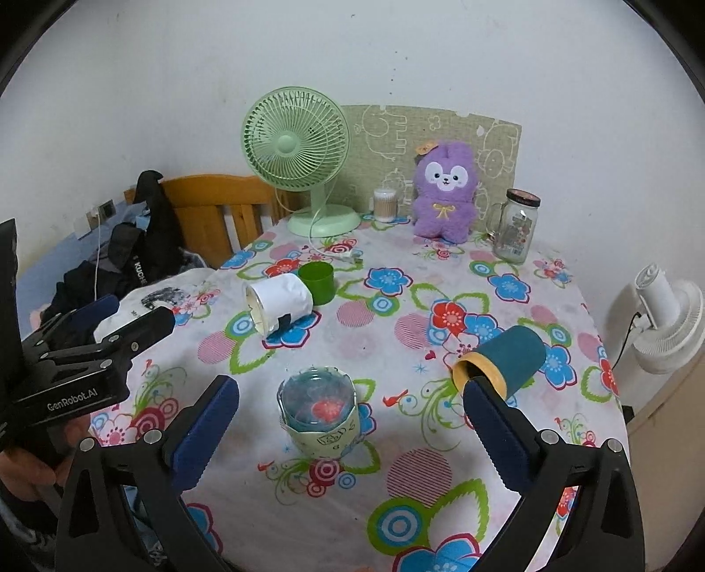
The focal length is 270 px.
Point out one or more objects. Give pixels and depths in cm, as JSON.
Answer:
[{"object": "pale patterned cup", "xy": [318, 414], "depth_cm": 18.8}, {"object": "floral tablecloth", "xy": [396, 506], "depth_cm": 17.9}, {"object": "green cup", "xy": [318, 282], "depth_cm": 37.1}]

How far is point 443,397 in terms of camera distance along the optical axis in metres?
0.26

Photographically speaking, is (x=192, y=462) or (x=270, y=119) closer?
(x=192, y=462)

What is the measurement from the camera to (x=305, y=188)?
20.12 inches

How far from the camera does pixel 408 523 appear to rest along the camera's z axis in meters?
0.17

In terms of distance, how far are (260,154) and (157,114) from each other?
715 millimetres

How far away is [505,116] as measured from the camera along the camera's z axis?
1.378 feet

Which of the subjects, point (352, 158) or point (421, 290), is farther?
point (352, 158)

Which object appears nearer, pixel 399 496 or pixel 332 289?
pixel 399 496

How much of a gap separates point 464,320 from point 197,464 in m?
0.36

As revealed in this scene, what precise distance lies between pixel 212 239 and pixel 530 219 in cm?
97.5

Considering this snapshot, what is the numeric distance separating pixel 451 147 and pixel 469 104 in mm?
117

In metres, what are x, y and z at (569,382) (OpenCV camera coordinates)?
(0.283, 0.106, 0.253)

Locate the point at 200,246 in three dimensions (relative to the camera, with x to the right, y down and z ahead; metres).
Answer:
(-0.587, -0.214, 0.932)

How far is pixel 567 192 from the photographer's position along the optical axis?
0.45 m

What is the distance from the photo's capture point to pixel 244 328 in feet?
1.18

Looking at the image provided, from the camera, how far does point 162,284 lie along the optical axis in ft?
2.12

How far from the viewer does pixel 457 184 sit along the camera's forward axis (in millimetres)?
488
